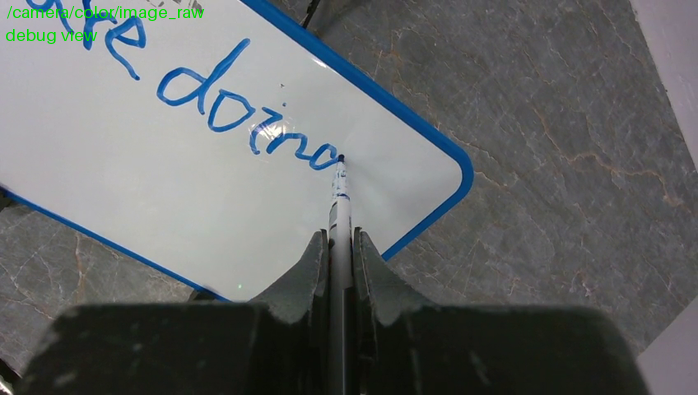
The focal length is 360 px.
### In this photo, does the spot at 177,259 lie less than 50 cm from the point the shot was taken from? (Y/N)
Y

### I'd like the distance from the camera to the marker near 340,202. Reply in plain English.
The photo places the marker near 340,202 at a depth of 15.7 cm.

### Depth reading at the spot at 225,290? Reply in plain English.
The spot at 225,290 lies at roughly 27.6 cm from the camera.

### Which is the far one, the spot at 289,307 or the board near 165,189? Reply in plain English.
Of the spot at 289,307 and the board near 165,189, the one sitting further away is the board near 165,189.

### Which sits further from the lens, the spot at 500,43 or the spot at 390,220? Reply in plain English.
Of the pair the spot at 390,220 and the spot at 500,43, the one farther out is the spot at 500,43.

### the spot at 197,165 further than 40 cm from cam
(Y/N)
N

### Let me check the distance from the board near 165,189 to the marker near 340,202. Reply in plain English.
The distance of the board near 165,189 from the marker near 340,202 is about 12.6 cm.

